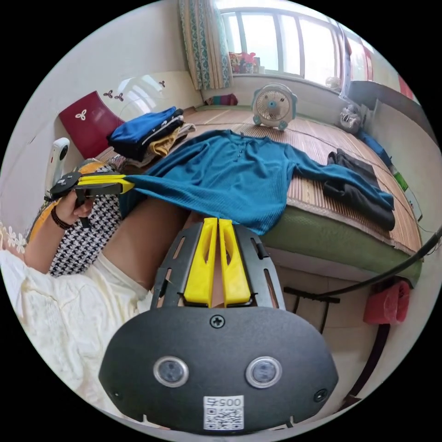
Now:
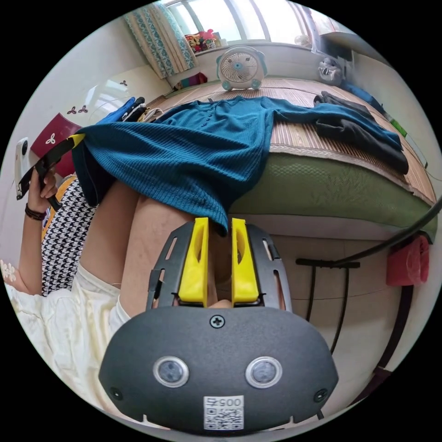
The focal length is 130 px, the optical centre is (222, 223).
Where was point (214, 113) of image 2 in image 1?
[245, 151]
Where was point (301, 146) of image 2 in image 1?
[308, 202]
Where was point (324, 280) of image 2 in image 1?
[305, 309]
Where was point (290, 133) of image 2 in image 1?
[302, 188]
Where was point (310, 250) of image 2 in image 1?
[297, 281]
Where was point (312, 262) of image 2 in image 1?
[297, 292]
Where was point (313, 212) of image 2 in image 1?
[305, 252]
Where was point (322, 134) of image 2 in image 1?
[326, 193]
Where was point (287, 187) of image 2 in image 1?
[290, 231]
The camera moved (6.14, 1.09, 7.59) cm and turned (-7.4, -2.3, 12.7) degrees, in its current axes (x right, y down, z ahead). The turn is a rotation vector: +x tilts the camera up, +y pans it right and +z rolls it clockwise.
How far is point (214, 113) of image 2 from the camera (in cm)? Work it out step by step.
Same point in image 1: (245, 151)
Lens distortion: too large to triangulate
Depth ≈ 33.0 cm
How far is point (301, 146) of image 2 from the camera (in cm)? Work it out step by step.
Same point in image 1: (308, 202)
Lens distortion: too large to triangulate
Depth ≈ 20.8 cm
